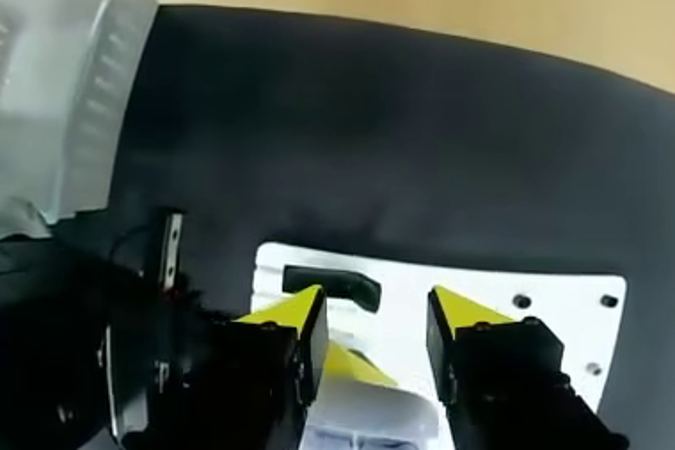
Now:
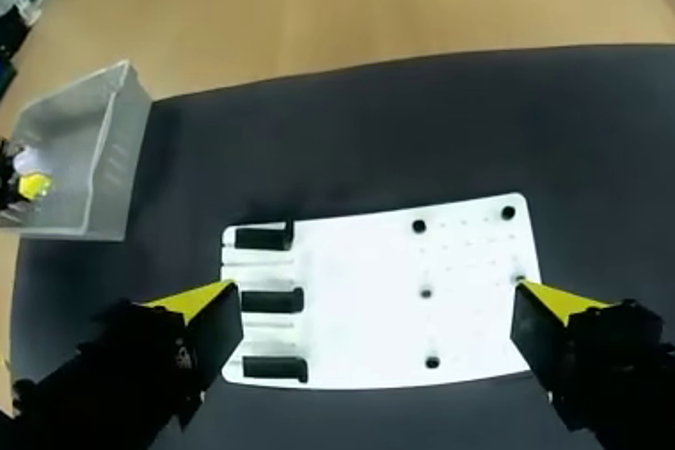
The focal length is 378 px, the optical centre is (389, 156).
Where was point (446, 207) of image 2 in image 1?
[549, 279]
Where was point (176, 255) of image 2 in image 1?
[189, 262]
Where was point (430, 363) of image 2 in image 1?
hidden
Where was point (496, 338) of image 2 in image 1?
hidden
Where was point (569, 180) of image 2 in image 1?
[663, 270]
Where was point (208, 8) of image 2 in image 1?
out of view
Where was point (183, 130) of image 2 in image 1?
[197, 60]
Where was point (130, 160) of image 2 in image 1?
[119, 99]
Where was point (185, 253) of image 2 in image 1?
[201, 263]
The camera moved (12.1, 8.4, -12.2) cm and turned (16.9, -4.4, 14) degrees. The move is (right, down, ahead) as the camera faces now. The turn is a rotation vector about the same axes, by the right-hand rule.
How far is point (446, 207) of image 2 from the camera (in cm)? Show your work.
Match in image 1: (549, 279)
Lens distortion: too large to triangulate
Depth ≈ 33.7 cm
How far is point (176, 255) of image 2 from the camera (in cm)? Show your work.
Match in image 1: (189, 262)
Lens distortion: too large to triangulate
Depth ≈ 36.1 cm
